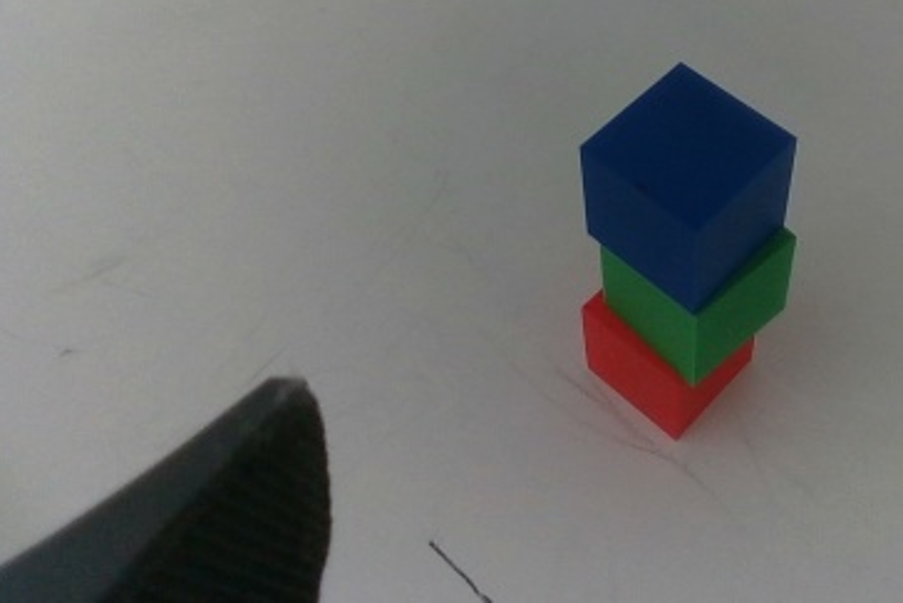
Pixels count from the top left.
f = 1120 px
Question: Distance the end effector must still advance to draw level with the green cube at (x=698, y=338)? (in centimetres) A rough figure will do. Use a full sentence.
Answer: Moving straight along its axis, the tool tip reaches the level of the green cube at (x=698, y=338) after 24 centimetres.

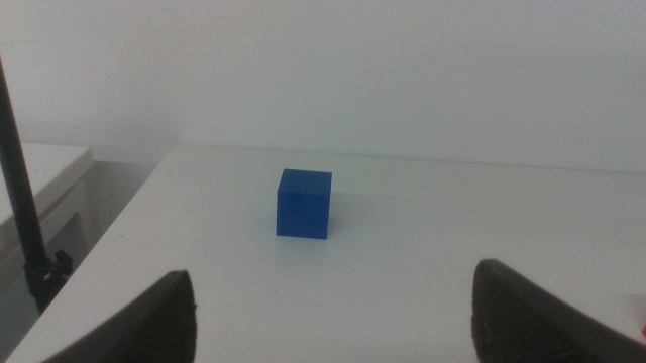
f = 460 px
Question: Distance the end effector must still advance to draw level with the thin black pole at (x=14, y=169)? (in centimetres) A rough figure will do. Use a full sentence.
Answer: Moving straight along its axis, the tool tip reaches the level of the thin black pole at (x=14, y=169) after 29 centimetres.

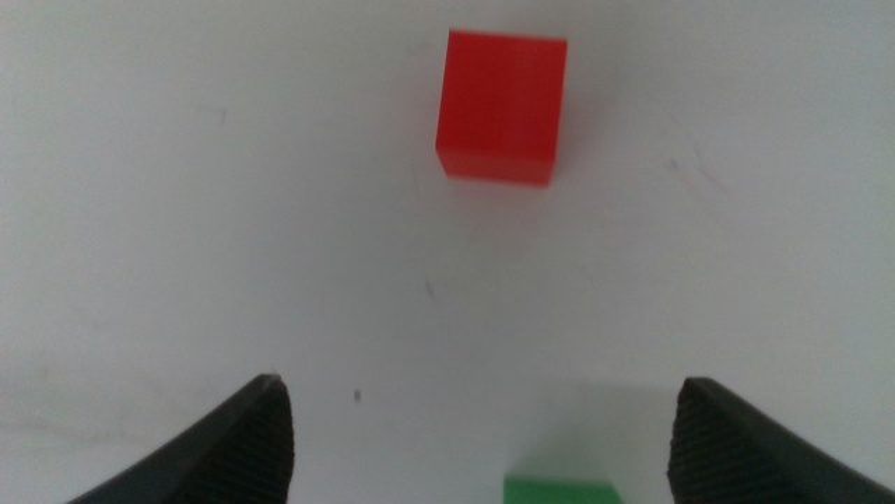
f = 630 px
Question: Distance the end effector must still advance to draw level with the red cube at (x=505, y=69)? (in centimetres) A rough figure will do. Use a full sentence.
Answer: Moving straight along its axis, the tool tip reaches the level of the red cube at (x=505, y=69) after 16 centimetres.

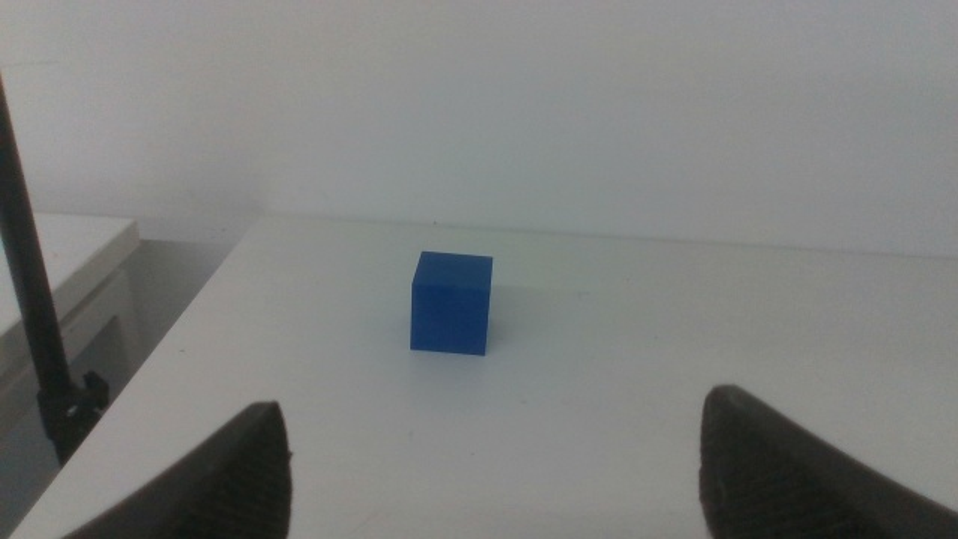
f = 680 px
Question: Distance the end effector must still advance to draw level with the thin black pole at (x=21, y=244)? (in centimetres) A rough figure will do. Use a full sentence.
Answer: Moving straight along its axis, the tool tip reaches the level of the thin black pole at (x=21, y=244) after 30 centimetres.

